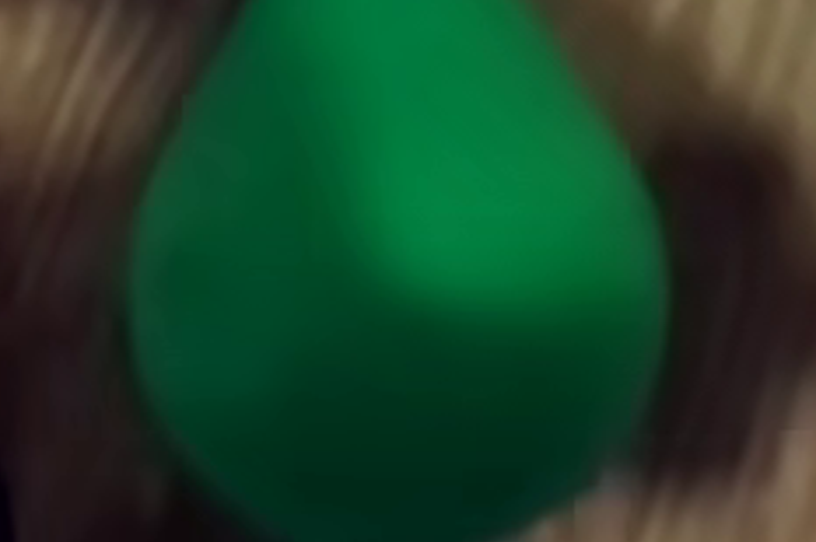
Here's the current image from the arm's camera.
Before I do anything, I need to know how wide the pear is. [centimetres]
Answer: 6.0 cm
